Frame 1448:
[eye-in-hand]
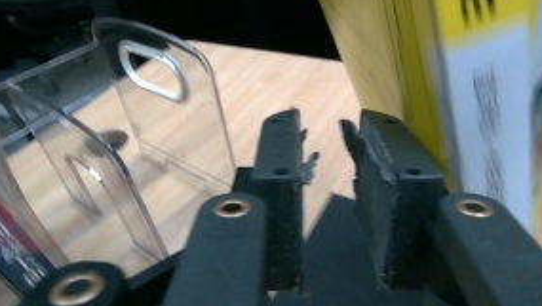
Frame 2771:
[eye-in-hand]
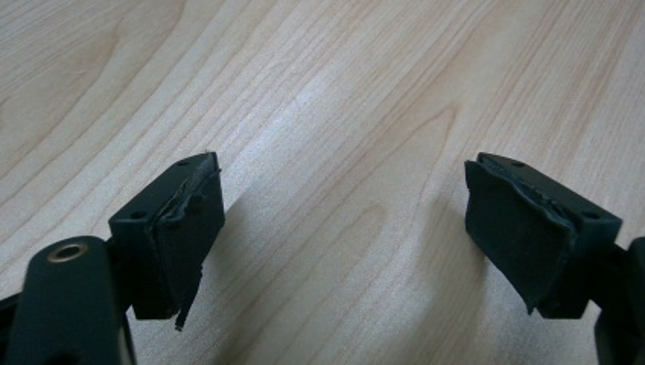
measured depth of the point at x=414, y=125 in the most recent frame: 0.117 meters
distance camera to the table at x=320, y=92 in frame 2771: 0.123 meters
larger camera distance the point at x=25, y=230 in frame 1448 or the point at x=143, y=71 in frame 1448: the point at x=143, y=71 in frame 1448
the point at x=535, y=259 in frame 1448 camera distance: 0.059 meters
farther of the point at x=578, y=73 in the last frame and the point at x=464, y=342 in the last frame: the point at x=578, y=73 in the last frame
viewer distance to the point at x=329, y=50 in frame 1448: 1.235 meters
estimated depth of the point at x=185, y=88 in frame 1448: 0.305 meters
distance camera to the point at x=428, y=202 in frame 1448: 0.081 meters
